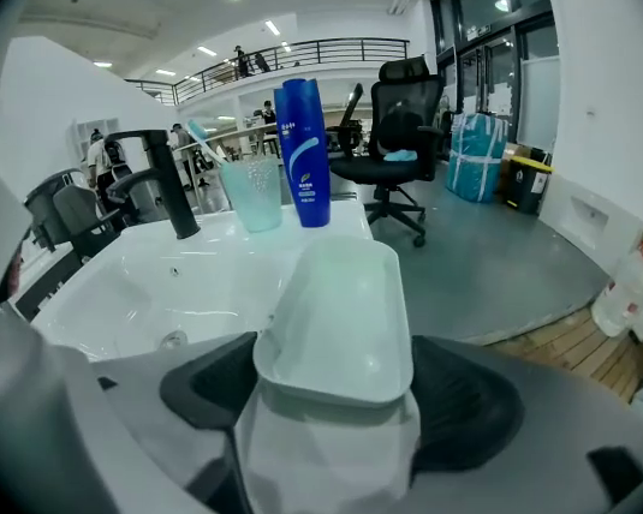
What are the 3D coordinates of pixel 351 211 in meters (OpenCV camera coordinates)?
(0.045, -0.068, 0.266)

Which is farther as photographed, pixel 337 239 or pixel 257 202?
pixel 257 202

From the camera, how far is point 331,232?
0.23 m

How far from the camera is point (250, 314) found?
0.14 metres

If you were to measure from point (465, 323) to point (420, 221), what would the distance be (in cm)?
83.1

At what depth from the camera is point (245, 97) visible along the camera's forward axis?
3805 millimetres

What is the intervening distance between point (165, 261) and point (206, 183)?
13.545 feet

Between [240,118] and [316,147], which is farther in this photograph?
[240,118]

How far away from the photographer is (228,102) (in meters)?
3.70

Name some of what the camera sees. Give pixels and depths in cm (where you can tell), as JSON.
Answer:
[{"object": "pale soap dish", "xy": [338, 317]}, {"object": "cup", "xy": [250, 193], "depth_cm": 20.8}, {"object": "blue bottle", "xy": [304, 153], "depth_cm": 18.4}]

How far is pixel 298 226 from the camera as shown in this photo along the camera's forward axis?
9.84 inches

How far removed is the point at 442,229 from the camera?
111.7 centimetres

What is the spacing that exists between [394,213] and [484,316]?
751mm

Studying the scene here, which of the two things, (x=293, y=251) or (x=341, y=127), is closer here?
(x=293, y=251)

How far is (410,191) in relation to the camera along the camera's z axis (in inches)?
69.41

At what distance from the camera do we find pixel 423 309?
2.212 feet

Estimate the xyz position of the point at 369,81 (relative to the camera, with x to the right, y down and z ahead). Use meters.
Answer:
(1.209, -4.682, 3.511)

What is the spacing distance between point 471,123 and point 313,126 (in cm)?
200.7
